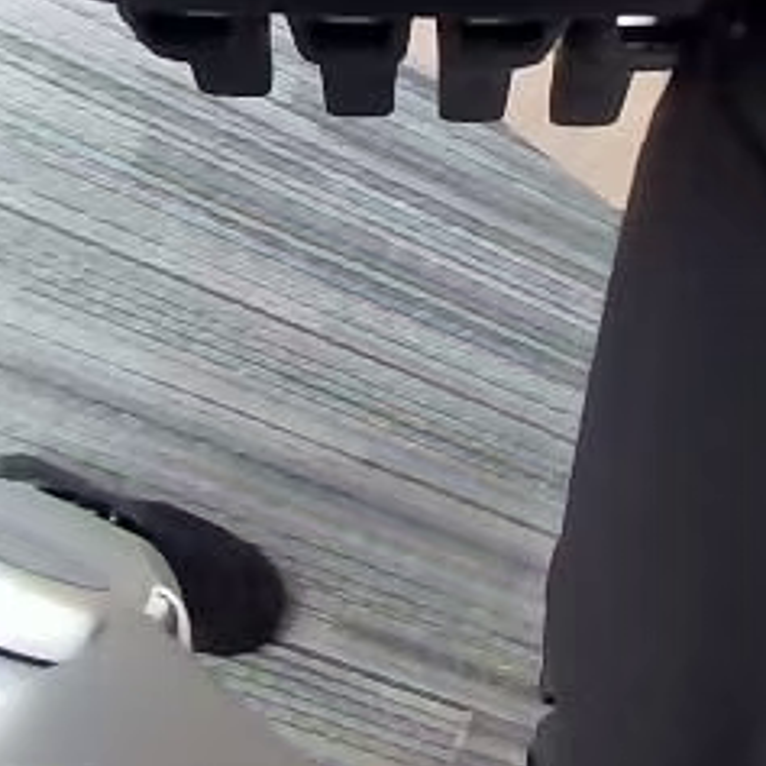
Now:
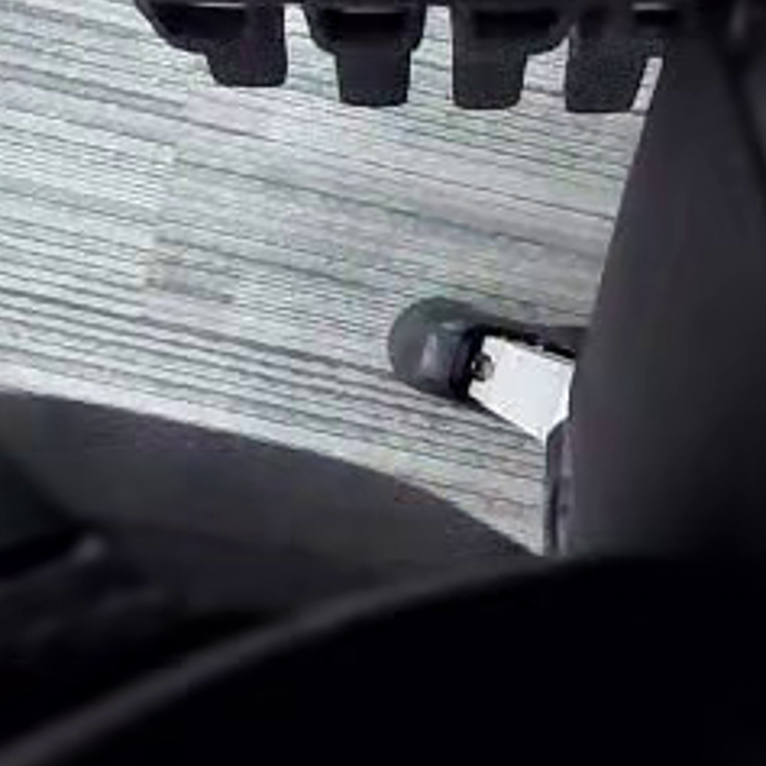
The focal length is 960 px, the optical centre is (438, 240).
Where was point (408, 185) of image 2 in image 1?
[14, 341]
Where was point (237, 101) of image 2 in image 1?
out of view
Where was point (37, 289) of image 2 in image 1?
out of view
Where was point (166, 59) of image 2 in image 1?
out of view
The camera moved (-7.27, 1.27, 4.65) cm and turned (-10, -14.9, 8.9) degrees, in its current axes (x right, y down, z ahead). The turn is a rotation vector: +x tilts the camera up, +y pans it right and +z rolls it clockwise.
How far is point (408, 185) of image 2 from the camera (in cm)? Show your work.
Same point in image 1: (14, 341)
Lens distortion: small
Without the rotation = (14, 341) rotated by (10, 14.9, -8.9) degrees = (295, 212)
Shift in x = 295 - 408 = -113 px
Pixels from centre = 295 - 438 = -143 px
Depth = (focal length × move right - pixels from centre × move ahead) / shift = (960 × (-7.27) - (-143) × 4.65) / (-113) = (-6979.2 - (-664.95)) / (-113) = -6314.25 / (-113) = 55.9 cm
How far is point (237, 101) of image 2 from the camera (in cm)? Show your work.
Same point in image 1: out of view, so can't triangulate
Depth ≈ 55.7 cm
